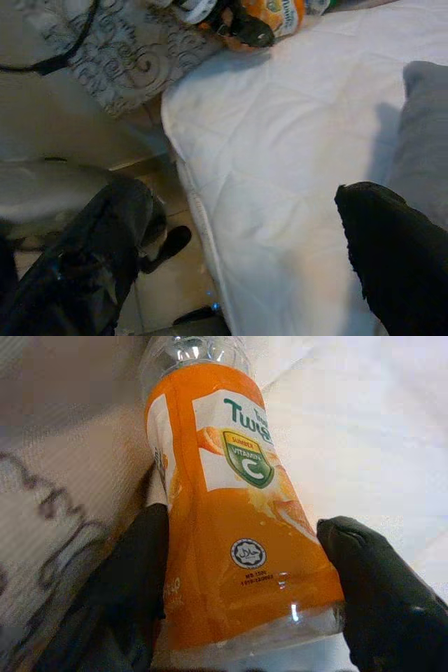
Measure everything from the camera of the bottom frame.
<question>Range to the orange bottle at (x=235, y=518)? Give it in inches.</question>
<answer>I'd estimate 3.2in.</answer>
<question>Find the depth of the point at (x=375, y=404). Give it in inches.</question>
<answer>Approximately 5.9in.</answer>
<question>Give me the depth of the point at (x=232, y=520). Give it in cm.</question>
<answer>The camera is 8.0cm from the point at (x=232, y=520).</answer>
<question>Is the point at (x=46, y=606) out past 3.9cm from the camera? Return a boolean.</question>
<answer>True</answer>
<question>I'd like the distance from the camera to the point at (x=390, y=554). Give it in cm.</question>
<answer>I'd say 7.3cm.</answer>
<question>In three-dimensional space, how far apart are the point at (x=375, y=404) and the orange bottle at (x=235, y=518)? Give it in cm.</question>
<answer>I get 11.9cm.</answer>
